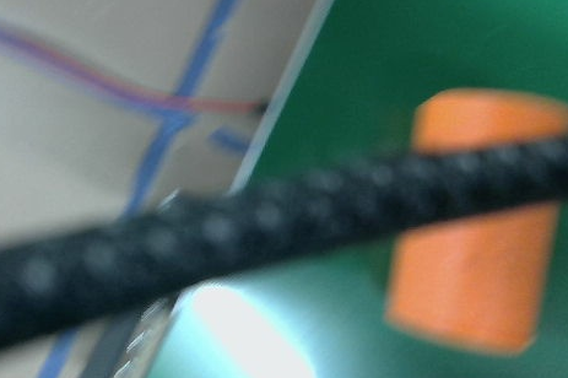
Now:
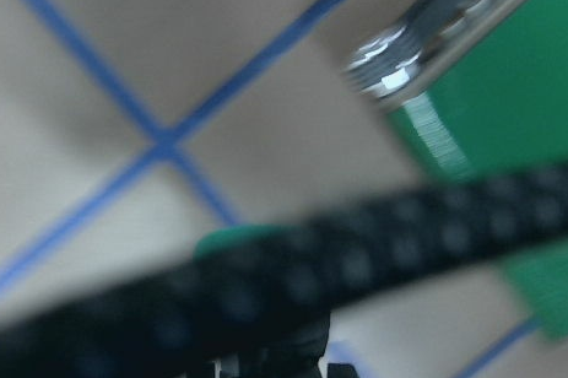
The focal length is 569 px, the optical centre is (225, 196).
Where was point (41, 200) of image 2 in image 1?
out of view
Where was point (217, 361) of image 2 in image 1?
moved
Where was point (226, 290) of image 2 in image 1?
moved
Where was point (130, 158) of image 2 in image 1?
out of view
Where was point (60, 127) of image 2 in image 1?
out of view
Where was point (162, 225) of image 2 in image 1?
out of view
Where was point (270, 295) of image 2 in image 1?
moved
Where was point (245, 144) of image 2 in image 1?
out of view
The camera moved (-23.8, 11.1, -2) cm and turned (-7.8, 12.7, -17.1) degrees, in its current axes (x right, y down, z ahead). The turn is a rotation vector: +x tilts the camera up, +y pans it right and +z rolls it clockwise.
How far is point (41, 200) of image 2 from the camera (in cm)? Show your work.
Match in image 1: out of view, so can't triangulate
Depth by eye ~ 29.8 cm
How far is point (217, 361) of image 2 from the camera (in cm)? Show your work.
Match in image 1: it moved, so can't triangulate
Depth by eye ~ 15.3 cm
